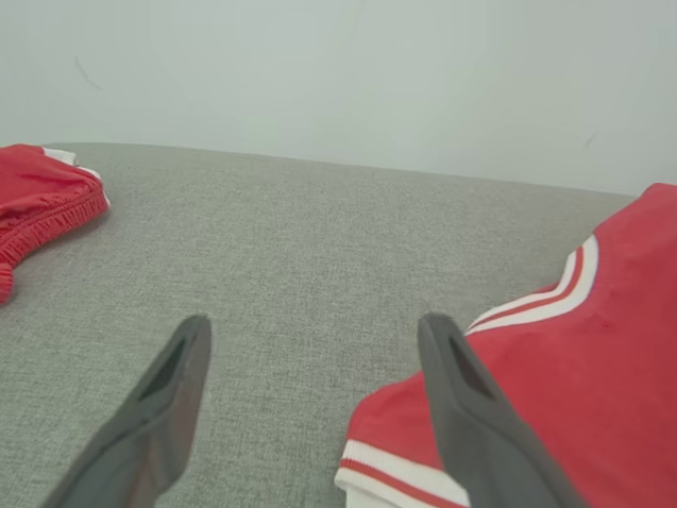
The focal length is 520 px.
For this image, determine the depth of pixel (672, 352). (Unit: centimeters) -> 21.0 cm
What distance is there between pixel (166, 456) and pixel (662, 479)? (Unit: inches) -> 6.7 in
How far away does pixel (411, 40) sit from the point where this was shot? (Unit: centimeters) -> 58.4 cm
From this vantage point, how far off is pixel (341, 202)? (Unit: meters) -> 0.373 m
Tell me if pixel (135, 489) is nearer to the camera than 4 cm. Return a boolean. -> False
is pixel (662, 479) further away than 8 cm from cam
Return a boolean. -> True
